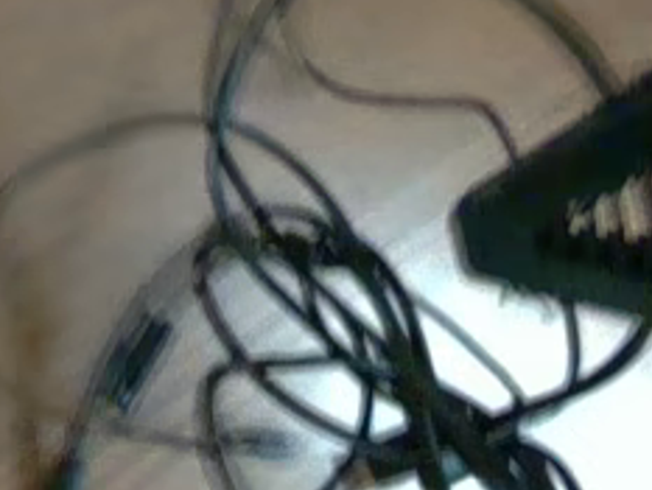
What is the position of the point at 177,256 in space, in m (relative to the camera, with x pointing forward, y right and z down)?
(0.332, -0.055, 0.004)

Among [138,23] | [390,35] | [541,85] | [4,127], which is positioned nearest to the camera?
[4,127]

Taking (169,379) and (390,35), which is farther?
(390,35)

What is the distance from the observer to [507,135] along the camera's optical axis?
42.6 cm

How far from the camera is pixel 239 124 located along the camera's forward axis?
0.35 m

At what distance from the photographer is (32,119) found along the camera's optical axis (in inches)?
11.96

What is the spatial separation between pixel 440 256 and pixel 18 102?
19.0cm

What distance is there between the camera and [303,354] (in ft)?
1.17

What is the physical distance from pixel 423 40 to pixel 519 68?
0.06 meters

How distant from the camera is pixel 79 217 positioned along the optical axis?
311 millimetres

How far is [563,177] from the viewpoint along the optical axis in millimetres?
156

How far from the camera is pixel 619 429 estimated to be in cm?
46.6

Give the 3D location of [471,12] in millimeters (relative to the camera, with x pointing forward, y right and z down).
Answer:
(416, 65, -103)

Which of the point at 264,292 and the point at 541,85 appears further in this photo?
the point at 541,85

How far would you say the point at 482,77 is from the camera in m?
0.42

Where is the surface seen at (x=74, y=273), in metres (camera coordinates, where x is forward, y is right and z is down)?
(0.310, -0.087, 0.010)

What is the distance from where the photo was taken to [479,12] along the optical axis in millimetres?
419

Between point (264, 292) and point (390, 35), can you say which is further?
point (390, 35)

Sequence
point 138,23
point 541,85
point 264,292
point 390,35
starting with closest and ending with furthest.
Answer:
1. point 138,23
2. point 264,292
3. point 390,35
4. point 541,85

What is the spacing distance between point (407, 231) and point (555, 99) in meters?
0.11

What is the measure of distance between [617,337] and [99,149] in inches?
11.06

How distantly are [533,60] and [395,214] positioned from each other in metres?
0.11

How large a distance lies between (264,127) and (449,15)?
11.0cm
